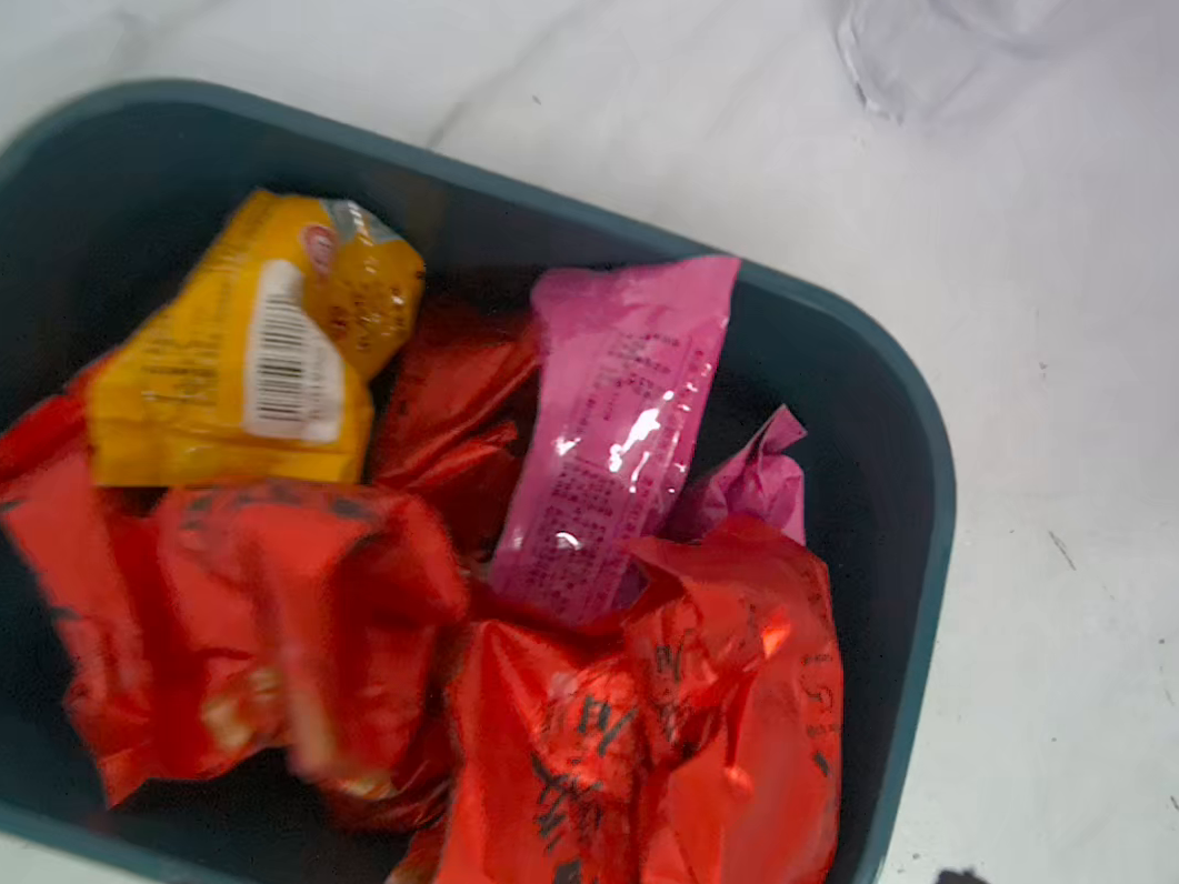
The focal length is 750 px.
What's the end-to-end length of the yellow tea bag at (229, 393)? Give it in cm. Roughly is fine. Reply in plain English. The maximum extent of the yellow tea bag at (229, 393) is roughly 7 cm.
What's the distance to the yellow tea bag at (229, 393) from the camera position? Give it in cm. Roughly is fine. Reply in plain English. The image puts the yellow tea bag at (229, 393) at a depth of 16 cm.
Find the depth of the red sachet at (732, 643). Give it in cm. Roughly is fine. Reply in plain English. The red sachet at (732, 643) sits 15 cm from the camera.
